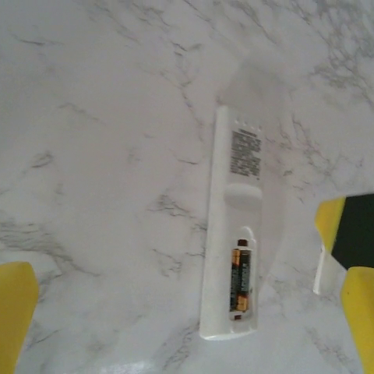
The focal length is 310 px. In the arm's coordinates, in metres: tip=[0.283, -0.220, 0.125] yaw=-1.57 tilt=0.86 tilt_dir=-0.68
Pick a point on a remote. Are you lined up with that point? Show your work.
Remote: pixel (238, 226)
Where the gripper would land if lowered vertically: (80, 249)
Error right in the picture ≈ 0.112 m
Error up in the picture ≈ 0.014 m
Picture right, in the arm's axes = (cos(yaw), sin(yaw)) = (cos(-1.57), sin(-1.57)) = (0.001, -1.000)
Picture up, in the arm's axes = (-sin(yaw), cos(yaw)) = (1.000, 0.001)
Move = error right · picture right + error up · picture up = 0.112 · (0.001, -1.000) + 0.014 · (1.000, 0.001) = (0.014, -0.112) m
Target = tip + move = (0.283, -0.220) + (0.014, -0.112) = (0.297, -0.332) m
Distance to move = √(0.014² + (-0.112)²) = 0.113 m
Lined up (within 0.02 m)? 0.113 ≥ 0.02, so no
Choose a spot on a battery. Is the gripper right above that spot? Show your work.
Battery: pixel (240, 279)
Where the gripper would land if lowered vertically: (80, 249)
Error right in the picture ≈ 0.115 m
Error up in the picture ≈ -0.026 m
Picture right, in the arm's axes = (cos(yaw), sin(yaw)) = (cos(-1.57), sin(-1.57)) = (0.001, -1.000)
Picture up, in the arm's axes = (-sin(yaw), cos(yaw)) = (1.000, 0.001)
Move = error right · picture right + error up · picture up = 0.115 · (0.001, -1.000) + (-0.026) · (1.000, 0.001) = (-0.026, -0.115) m
Target = tip + move = (0.283, -0.220) + (-0.026, -0.115) = (0.257, -0.335) m
Distance to move = √((-0.026)² + (-0.115)²) = 0.118 m
Lined up (within 0.02 m)? 0.118 ≥ 0.02, so no
